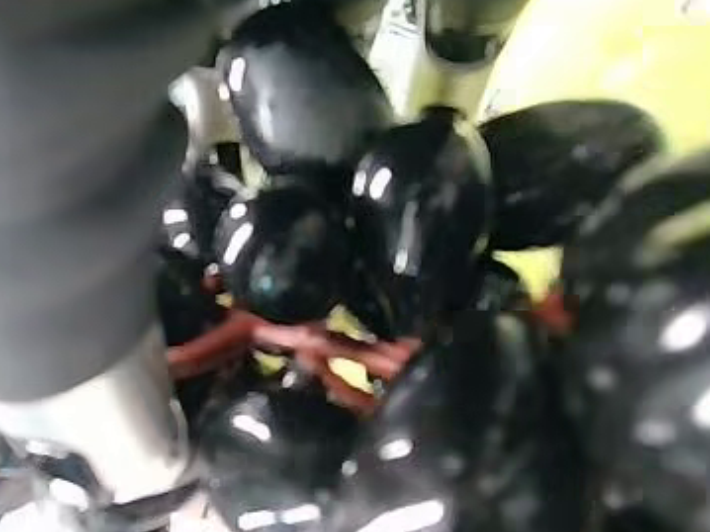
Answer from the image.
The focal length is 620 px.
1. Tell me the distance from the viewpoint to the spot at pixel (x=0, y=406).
Along the camera's viewing axis, the spot at pixel (x=0, y=406) is 7.2 centimetres out.
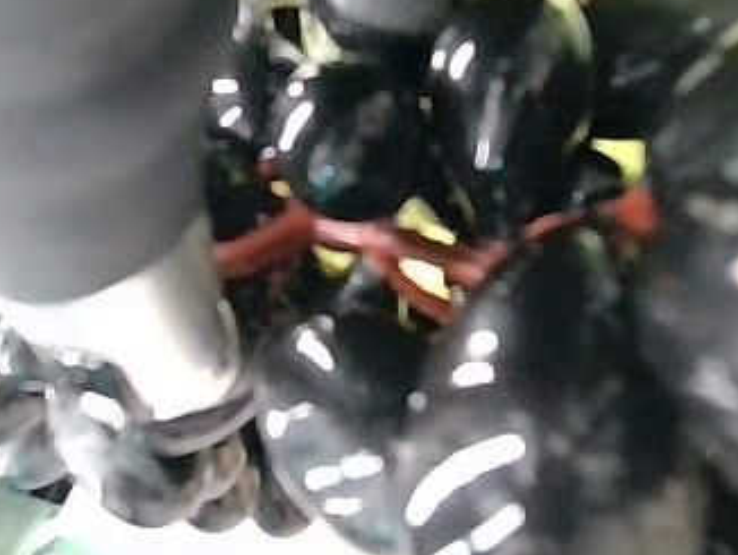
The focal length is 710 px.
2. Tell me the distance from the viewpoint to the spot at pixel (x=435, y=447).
Along the camera's viewing axis, the spot at pixel (x=435, y=447) is 6.5 centimetres out.
